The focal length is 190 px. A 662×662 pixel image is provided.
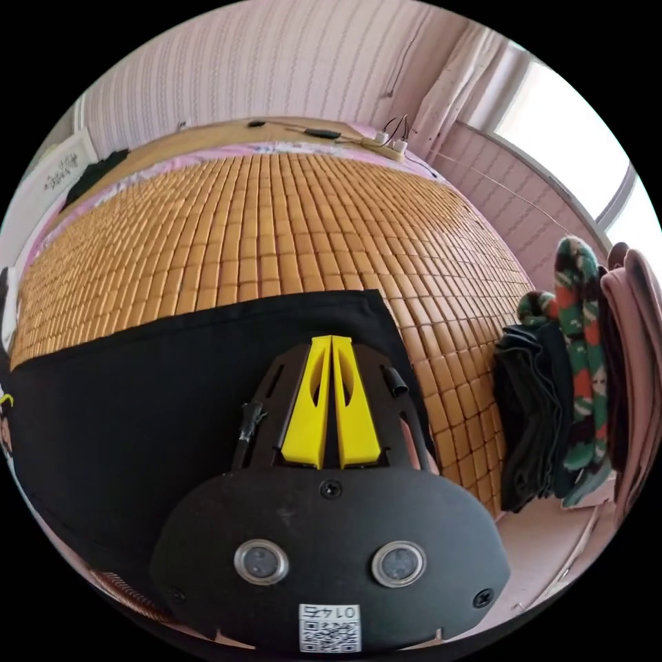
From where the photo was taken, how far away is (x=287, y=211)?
0.213 metres

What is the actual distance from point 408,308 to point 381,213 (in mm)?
164

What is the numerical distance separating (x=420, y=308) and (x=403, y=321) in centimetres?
3.0

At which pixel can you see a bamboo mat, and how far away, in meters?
(276, 227), 0.194 meters

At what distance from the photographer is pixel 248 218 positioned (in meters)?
0.195

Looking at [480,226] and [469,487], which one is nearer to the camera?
[469,487]

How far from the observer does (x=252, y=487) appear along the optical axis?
42 millimetres

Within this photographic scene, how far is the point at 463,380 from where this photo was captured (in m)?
0.158

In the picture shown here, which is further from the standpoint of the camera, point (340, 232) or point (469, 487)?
point (340, 232)

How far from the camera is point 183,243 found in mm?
164

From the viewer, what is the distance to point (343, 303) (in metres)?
0.166

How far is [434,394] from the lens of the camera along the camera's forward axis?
14.8 centimetres

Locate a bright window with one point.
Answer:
[573, 152]

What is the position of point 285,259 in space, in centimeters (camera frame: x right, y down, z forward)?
(-4.7, -7.5, 17.6)

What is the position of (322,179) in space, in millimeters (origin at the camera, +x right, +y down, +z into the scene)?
(-19, -263, 261)

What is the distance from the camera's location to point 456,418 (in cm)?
14.2

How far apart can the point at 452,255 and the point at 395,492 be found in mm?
310

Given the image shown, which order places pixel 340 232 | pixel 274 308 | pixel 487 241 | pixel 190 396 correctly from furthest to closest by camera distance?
pixel 487 241
pixel 340 232
pixel 274 308
pixel 190 396

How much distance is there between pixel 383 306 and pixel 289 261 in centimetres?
9.8
